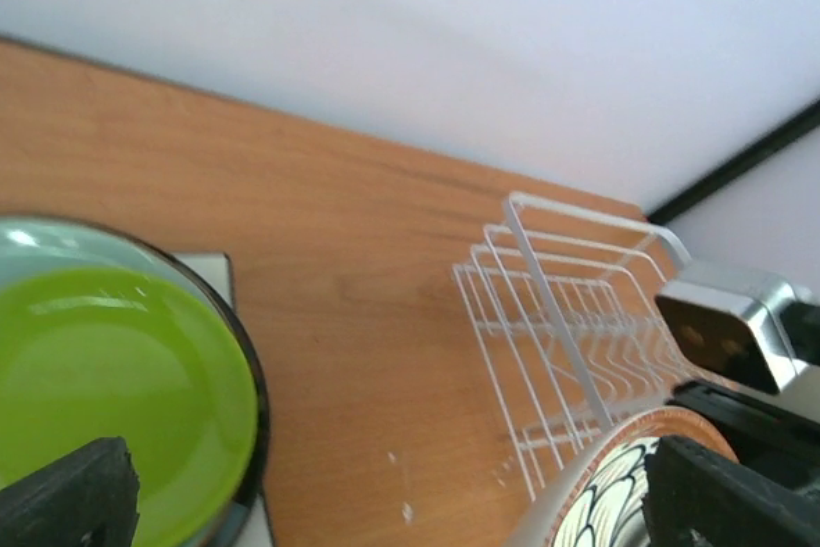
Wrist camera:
Prompt: How far away along the pointing direction is the lime-green plate at (71, 357) from the gripper fingertips?
Response: 16.1 centimeters.

Prompt: Lateral offset direction of the lime-green plate at (71, 357) relative to the TCP: left or right?
Response: Left.

